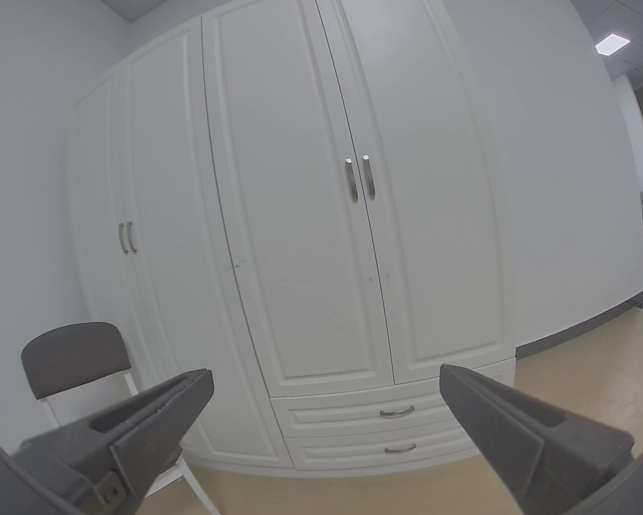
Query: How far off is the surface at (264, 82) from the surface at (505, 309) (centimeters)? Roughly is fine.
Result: about 96 cm
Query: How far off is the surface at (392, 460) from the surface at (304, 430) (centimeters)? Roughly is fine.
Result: about 34 cm
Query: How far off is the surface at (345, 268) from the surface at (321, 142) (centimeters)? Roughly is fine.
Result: about 34 cm
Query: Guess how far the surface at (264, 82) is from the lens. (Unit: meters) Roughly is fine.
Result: about 0.60 m
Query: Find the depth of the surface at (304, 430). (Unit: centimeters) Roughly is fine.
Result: about 74 cm
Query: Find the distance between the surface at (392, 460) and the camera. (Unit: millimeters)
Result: about 719 mm
